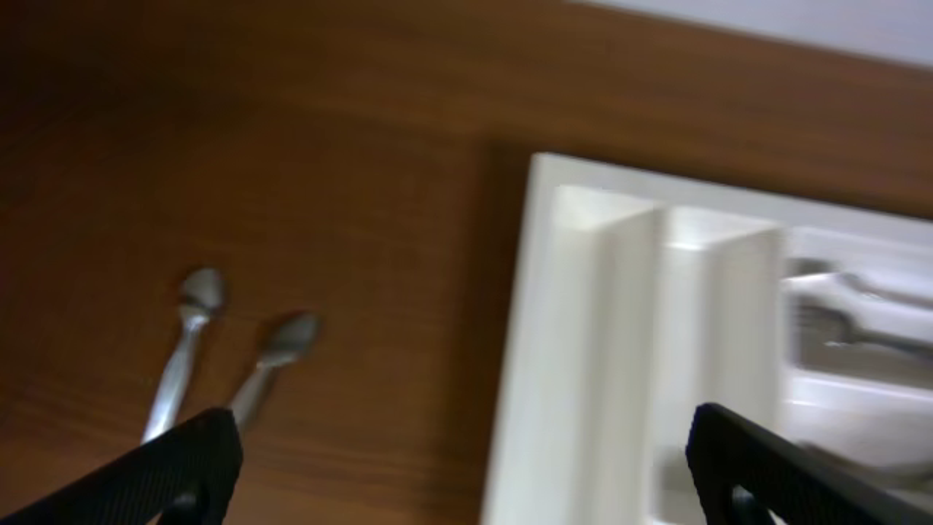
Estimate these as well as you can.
Please report the left/right offset of the spoon at (201, 286) from the gripper. Answer in centimeters. Return JSON. Use signs: + is right.
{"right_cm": -19}
What is the distance between the camera and the spoon at (201, 286) (centimeters)? Return JSON.
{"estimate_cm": 34}
